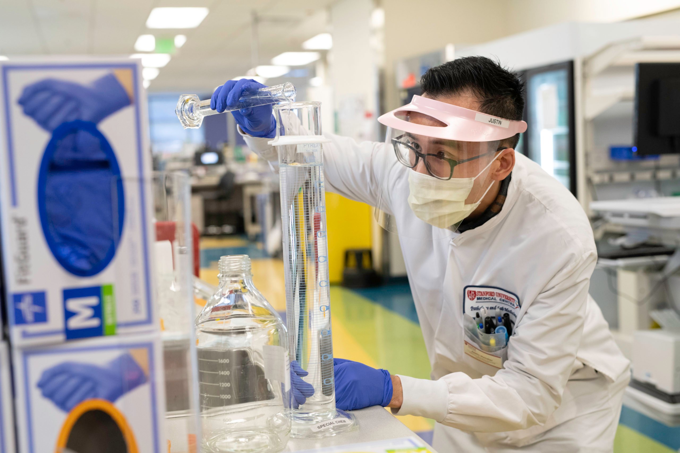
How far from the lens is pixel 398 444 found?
67 cm

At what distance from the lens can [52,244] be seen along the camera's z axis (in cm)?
44

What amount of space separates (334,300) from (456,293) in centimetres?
385

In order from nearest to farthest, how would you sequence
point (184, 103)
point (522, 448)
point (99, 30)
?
point (184, 103) < point (522, 448) < point (99, 30)

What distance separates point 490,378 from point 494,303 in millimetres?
230

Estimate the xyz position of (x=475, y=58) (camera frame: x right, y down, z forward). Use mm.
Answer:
(282, -351, 1182)

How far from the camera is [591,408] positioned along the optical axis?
50.8 inches

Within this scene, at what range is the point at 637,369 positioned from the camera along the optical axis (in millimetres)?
2693

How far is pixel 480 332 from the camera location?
3.97 feet

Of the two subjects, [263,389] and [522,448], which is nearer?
[263,389]

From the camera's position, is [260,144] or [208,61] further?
[208,61]

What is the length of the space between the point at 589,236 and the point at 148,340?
36.7 inches

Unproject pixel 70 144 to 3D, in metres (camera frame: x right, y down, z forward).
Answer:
(-0.21, -0.07, 0.45)

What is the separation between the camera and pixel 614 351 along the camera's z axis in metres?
1.36

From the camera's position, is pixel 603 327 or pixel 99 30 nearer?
pixel 603 327

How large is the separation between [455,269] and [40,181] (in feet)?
3.20

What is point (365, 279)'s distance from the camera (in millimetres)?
5562

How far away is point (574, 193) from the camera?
4.16m

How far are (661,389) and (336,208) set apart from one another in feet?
11.8

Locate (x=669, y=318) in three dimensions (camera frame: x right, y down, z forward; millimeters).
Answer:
(1682, 469, 2891)

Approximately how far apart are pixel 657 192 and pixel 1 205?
4.62 metres

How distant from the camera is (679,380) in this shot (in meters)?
2.49

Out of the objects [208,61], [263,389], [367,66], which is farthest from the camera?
[208,61]
